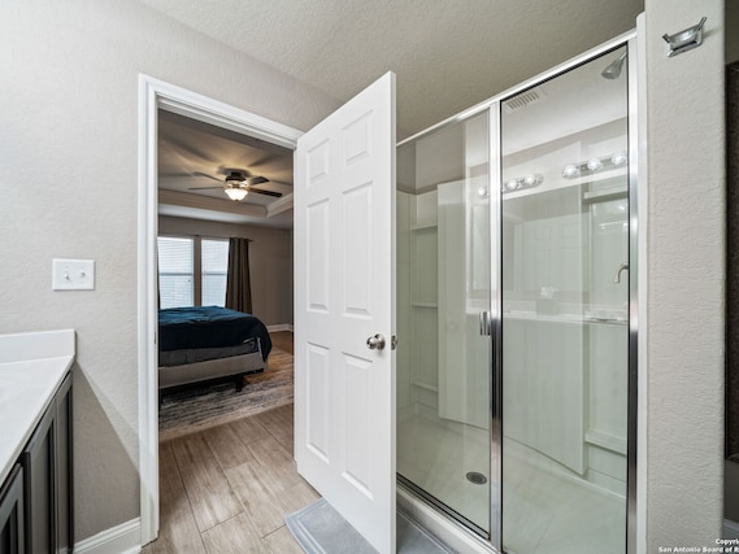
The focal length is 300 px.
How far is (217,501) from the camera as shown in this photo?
159 cm

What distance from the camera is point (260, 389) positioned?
3.24m

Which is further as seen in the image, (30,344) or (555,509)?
(555,509)

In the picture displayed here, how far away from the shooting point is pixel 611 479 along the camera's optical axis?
1.65 meters

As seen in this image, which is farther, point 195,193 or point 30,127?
point 195,193

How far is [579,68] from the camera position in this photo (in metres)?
1.33

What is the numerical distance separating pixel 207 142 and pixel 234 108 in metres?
1.60

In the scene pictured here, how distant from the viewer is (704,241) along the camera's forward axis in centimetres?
81

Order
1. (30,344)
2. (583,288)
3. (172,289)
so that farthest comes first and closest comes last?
1. (172,289)
2. (583,288)
3. (30,344)

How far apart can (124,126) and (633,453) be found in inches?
95.3

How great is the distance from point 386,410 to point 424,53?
1875mm

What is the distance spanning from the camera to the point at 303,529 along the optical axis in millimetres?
1426

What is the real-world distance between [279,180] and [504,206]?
10.7ft

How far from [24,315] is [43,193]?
0.48 metres

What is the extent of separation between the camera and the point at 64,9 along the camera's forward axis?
1.16 metres

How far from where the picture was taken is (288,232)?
7234 mm

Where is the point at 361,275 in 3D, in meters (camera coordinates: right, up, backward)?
(-0.04, 0.01, -1.40)

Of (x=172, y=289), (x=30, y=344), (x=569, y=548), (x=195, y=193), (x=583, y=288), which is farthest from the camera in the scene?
(x=172, y=289)

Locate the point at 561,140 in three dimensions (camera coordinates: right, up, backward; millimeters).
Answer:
(1102, 791, -1816)

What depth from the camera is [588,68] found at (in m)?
1.33

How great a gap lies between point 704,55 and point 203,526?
2.50 meters

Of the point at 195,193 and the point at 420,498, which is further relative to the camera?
the point at 195,193

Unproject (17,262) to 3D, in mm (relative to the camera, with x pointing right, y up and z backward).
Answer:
(-1337, 55, -1076)
